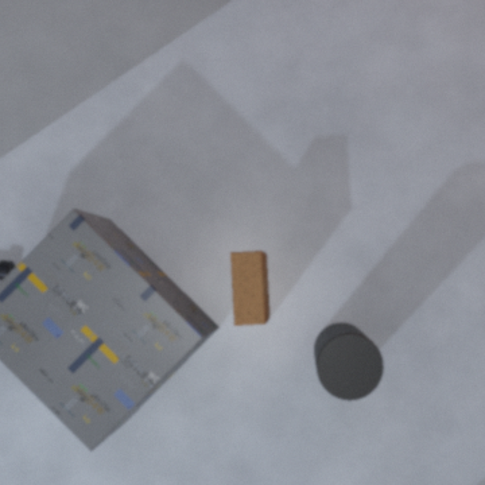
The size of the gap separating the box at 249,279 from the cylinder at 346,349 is 3.0 cm.
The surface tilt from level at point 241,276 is 0 degrees.
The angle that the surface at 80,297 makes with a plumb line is 90 degrees.
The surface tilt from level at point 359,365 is 0 degrees.
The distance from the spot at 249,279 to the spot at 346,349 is 6.5 cm.
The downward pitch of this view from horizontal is 85 degrees.
